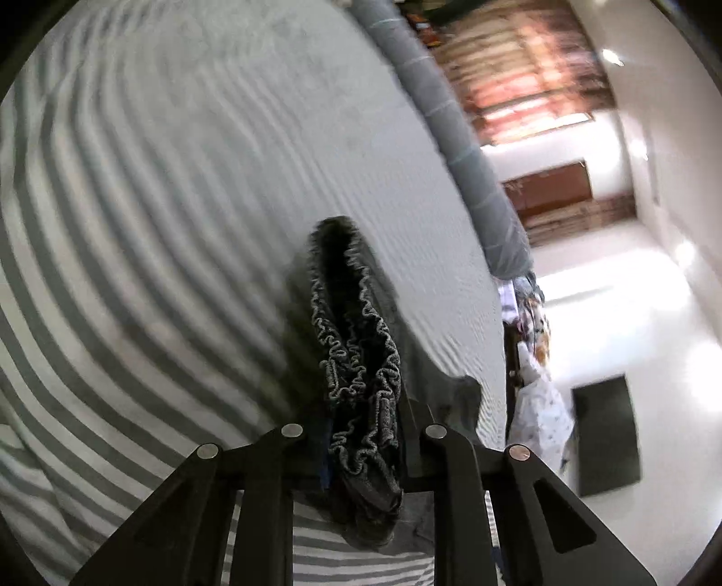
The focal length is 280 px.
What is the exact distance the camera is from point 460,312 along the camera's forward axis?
0.436 m

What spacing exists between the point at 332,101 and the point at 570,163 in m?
4.040

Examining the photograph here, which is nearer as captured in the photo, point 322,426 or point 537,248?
point 322,426

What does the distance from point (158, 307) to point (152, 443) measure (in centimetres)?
5.0

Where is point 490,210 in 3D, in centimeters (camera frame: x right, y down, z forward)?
(50.5, -36.8, 96.1)

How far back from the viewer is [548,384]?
1.653m

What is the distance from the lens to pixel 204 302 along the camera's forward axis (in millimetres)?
100

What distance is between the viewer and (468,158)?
2.763ft

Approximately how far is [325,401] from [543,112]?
388.8 cm

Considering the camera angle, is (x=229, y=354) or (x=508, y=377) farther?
(x=508, y=377)

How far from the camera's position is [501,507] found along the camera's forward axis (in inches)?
1.99

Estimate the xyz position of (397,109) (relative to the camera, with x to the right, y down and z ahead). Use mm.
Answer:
(70, -384, 445)

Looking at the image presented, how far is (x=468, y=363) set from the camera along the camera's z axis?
42.2 centimetres

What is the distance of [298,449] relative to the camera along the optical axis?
0.070 metres

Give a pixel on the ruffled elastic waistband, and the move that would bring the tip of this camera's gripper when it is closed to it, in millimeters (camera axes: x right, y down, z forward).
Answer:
(361, 351), offset (0, -16, -19)

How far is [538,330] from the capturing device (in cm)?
206.0

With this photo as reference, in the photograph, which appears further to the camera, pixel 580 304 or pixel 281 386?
pixel 580 304

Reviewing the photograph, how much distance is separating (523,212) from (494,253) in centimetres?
305.9

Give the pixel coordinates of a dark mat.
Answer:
[604,432]
